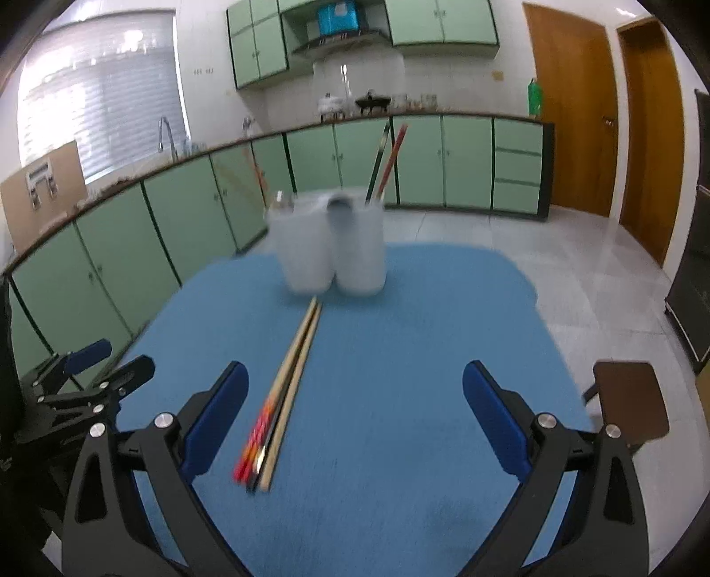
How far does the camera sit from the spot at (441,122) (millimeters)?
1526
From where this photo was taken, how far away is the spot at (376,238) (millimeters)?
324
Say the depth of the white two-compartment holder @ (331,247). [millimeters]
341
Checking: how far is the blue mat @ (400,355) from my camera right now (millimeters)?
268
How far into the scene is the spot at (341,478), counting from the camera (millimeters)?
171
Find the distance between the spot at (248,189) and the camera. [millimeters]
1710
